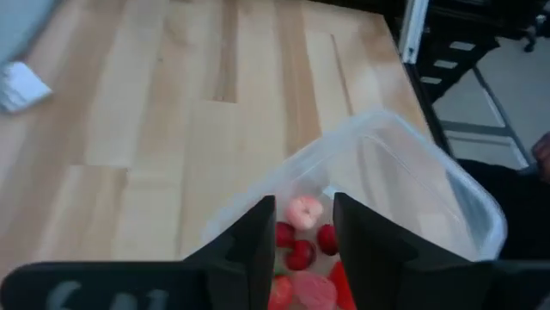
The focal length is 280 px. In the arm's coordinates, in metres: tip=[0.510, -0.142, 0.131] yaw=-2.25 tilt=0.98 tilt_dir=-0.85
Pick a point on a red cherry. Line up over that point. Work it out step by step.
Red cherry: at (327, 244)
Where the gripper would land: (253, 276)
Offset right in the picture ≈ 0.054 m
Offset up in the picture ≈ 0.022 m
Picture right, in the arm's axes = (cos(yaw), sin(yaw)) = (cos(-2.25), sin(-2.25)) = (-0.628, -0.778)
Picture up, in the arm's axes = (-sin(yaw), cos(yaw)) = (0.778, -0.628)
Move = offset right * picture right + offset up * picture up = 0.054 * (-0.628, -0.778) + 0.022 * (0.778, -0.628) = (-0.017, -0.056) m
Target = tip + move = (0.510, -0.142) + (-0.017, -0.056) = (0.493, -0.198) m
Distance to move = sqrt((-0.017)^2 + (-0.056)^2) = 0.059 m
Lined up before moving (within 0.02 m)? 0.059 >= 0.02, so no
